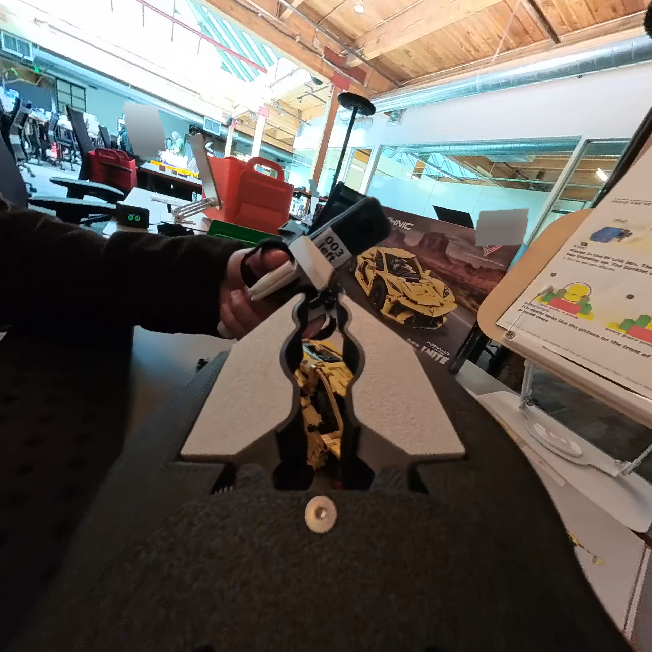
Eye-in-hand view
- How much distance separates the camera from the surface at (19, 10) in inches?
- 145.8 inches.
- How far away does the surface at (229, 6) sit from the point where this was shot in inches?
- 147.2 inches.
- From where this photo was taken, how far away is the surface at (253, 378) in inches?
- 3.3 inches.
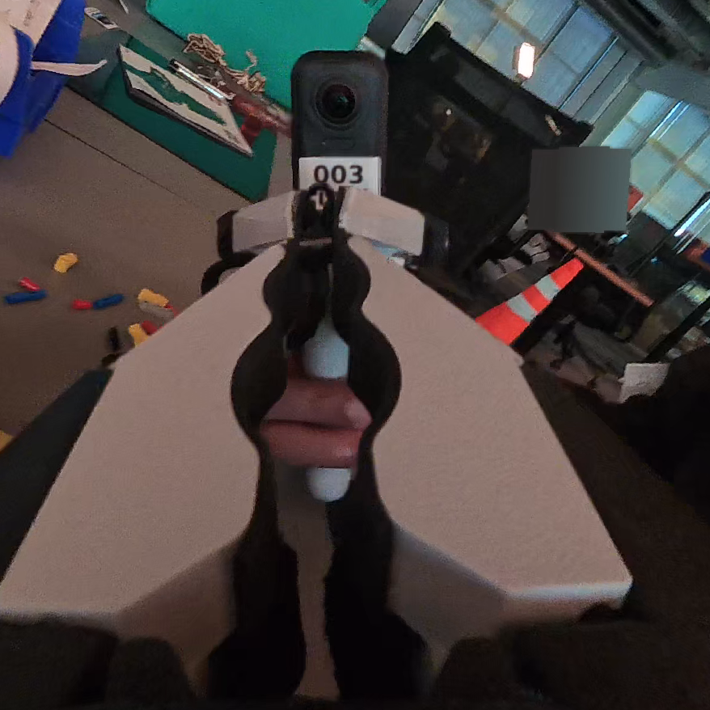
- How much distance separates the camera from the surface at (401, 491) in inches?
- 3.1 inches.
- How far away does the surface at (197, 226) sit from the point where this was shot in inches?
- 21.9 inches.
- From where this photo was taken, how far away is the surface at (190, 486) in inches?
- 3.0 inches.
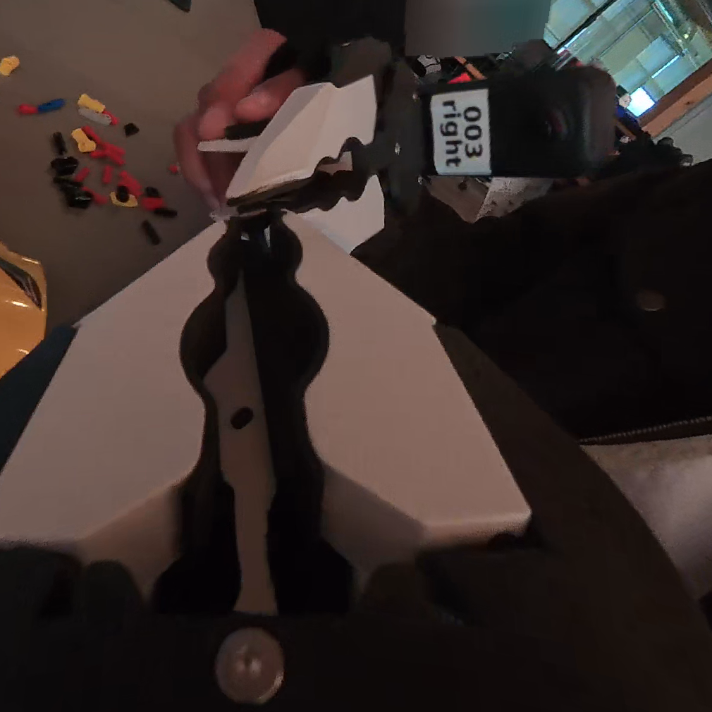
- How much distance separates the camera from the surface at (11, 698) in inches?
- 1.9 inches.
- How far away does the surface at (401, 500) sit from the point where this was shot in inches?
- 2.9 inches.
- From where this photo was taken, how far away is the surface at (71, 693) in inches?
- 1.9 inches.
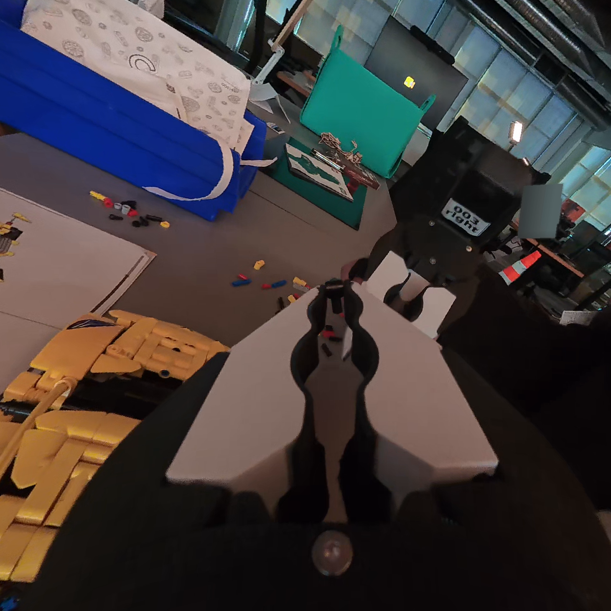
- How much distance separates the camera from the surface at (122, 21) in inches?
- 18.0 inches.
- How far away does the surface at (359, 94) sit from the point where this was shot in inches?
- 46.6 inches.
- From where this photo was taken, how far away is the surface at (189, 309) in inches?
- 13.0 inches.
